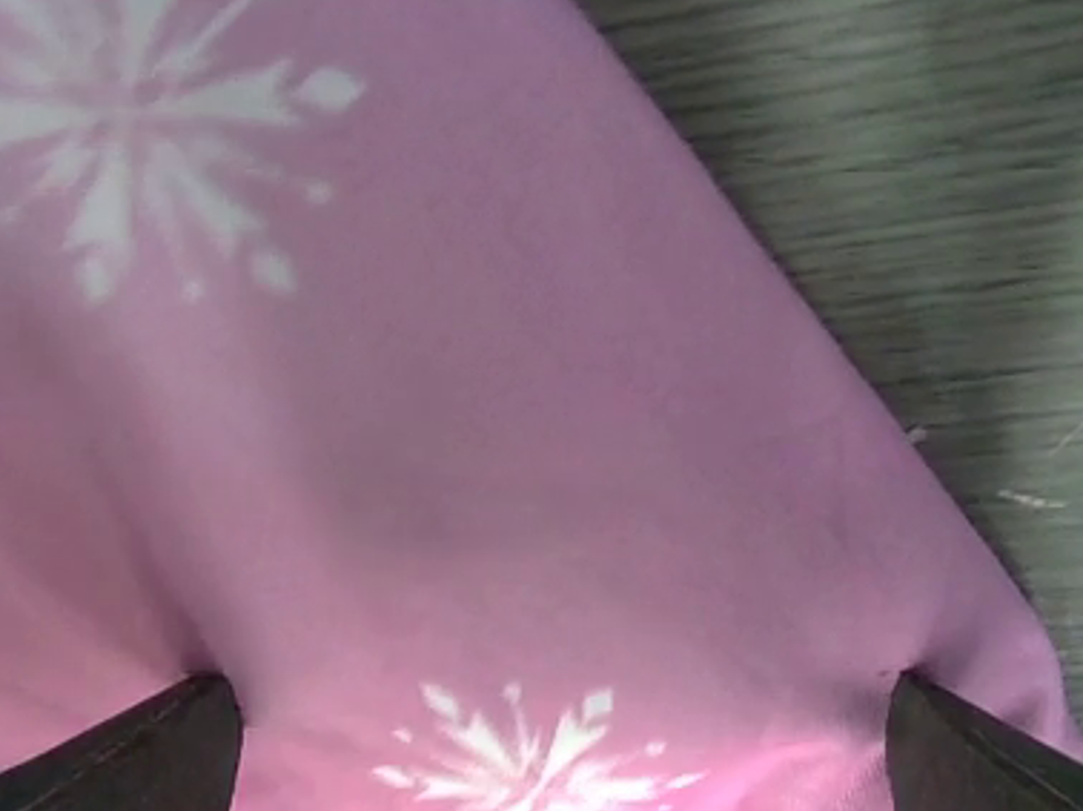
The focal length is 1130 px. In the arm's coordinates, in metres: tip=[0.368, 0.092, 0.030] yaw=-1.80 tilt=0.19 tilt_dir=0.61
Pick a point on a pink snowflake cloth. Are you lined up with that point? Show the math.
Pink snowflake cloth: pixel (391, 445)
Spot straight below the gripper: (558, 706)
Gap right in the picture ≈ -0.018 m
Gap up in the picture ≈ 0.040 m
Picture right, in the arm's axes = (cos(yaw), sin(yaw)) = (cos(-1.80), sin(-1.80)) = (-0.227, -0.974)
Picture up, in the arm's axes = (-sin(yaw), cos(yaw)) = (0.974, -0.227)
Move = gap right × picture right + gap up × picture up = -0.018 × (-0.227, -0.974) + 0.040 × (0.974, -0.227) = (0.043, 0.008) m
Goal = tip + move = (0.368, 0.092) + (0.043, 0.008) = (0.411, 0.100) m
Length of the move = √(0.043² + 0.008²) = 0.044 m
Lined up (within 0.02 m)? 0.044 ≥ 0.02, so no
